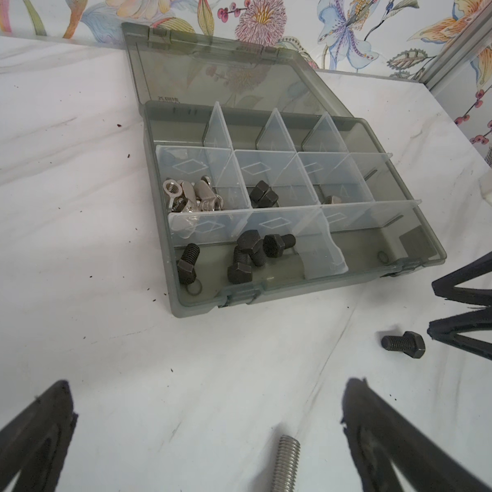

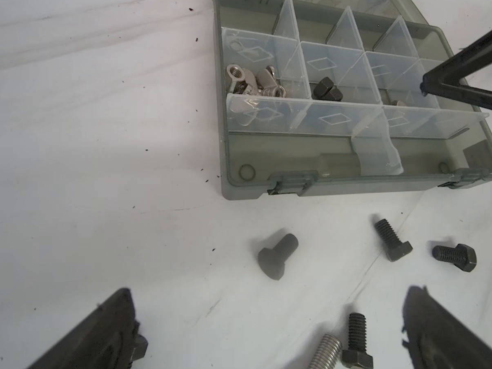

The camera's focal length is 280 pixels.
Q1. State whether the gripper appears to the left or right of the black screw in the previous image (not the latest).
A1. left

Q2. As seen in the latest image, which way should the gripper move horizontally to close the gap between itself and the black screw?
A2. right

